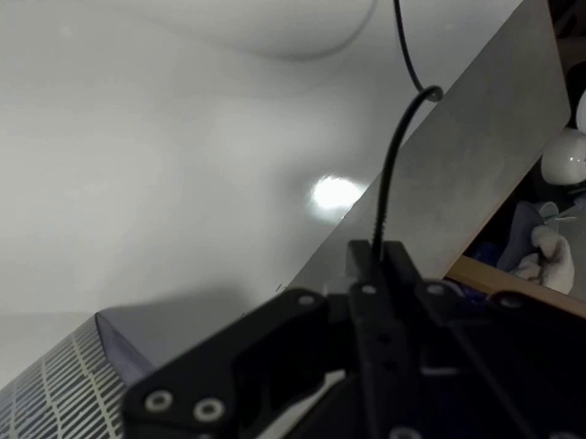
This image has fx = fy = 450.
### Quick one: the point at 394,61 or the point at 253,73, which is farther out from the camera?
point at 394,61

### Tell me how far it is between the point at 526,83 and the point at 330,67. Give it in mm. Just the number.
267

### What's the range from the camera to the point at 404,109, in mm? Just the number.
385

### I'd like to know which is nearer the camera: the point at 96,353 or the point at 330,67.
point at 96,353

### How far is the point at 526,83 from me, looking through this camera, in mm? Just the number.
478

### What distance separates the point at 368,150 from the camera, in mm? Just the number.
374

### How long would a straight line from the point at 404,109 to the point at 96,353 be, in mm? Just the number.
298

